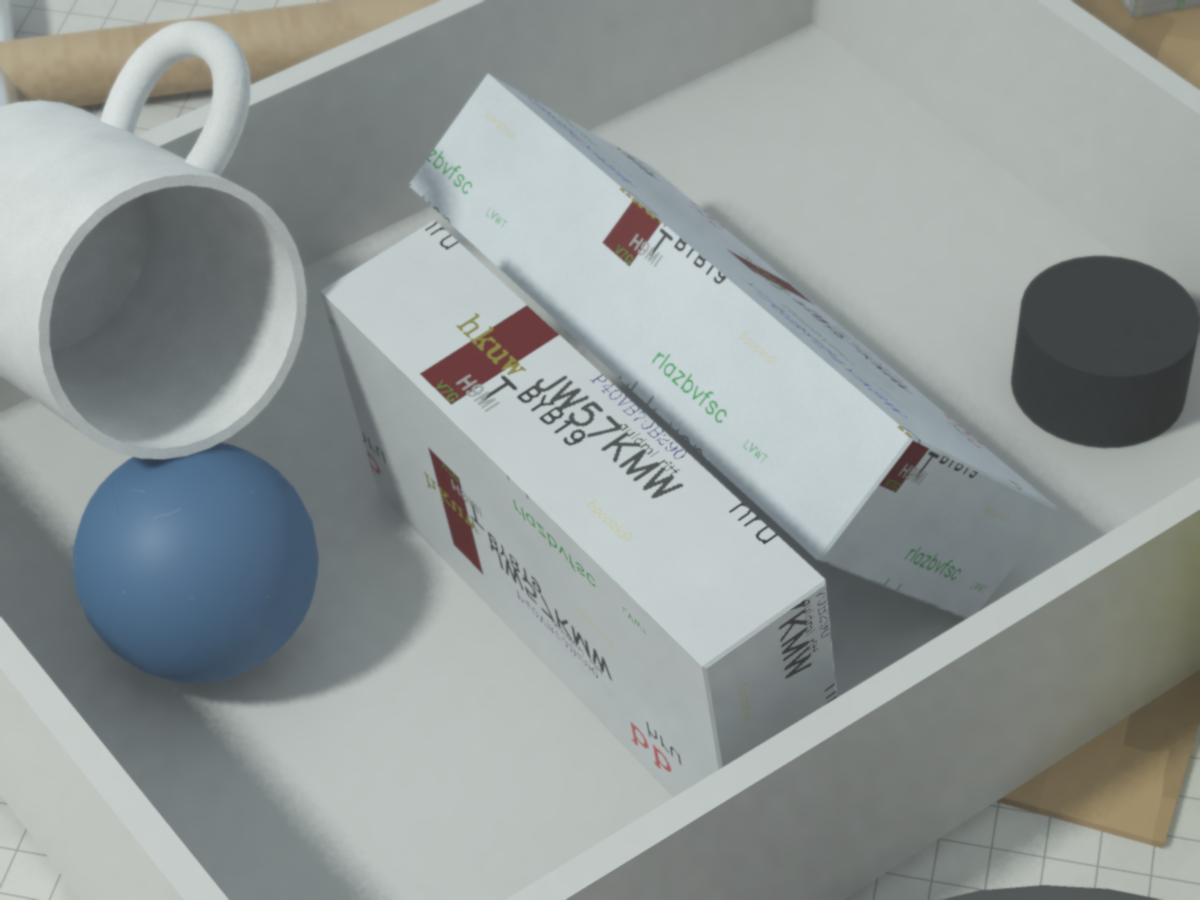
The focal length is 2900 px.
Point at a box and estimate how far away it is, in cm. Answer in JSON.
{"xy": [733, 355], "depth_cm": 78.0}
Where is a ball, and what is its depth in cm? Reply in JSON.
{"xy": [196, 563], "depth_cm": 76.3}
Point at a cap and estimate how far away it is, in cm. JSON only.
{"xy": [1104, 351], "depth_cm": 85.7}
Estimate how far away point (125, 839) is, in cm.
69.0
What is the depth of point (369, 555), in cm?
84.2
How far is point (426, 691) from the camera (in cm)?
80.6
